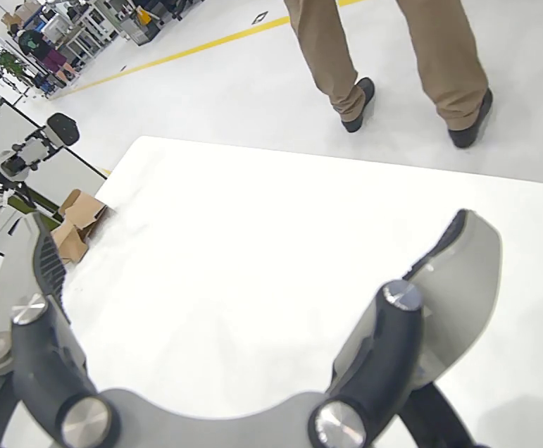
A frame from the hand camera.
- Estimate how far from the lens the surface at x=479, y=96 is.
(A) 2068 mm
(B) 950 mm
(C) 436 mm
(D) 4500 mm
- (B) 950 mm
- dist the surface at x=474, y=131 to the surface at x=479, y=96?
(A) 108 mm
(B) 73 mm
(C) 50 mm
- (A) 108 mm
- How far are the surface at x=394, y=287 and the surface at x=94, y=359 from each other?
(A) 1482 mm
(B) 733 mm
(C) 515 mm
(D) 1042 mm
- (C) 515 mm
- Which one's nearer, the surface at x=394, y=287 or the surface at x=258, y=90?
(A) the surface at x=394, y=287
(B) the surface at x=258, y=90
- (A) the surface at x=394, y=287
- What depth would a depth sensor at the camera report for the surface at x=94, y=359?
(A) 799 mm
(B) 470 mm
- (B) 470 mm
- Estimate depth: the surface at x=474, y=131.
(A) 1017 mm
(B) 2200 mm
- (A) 1017 mm
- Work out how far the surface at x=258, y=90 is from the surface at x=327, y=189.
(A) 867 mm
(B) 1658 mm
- (B) 1658 mm
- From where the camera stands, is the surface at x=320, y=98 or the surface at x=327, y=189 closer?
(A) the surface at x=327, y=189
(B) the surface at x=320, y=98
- (A) the surface at x=327, y=189
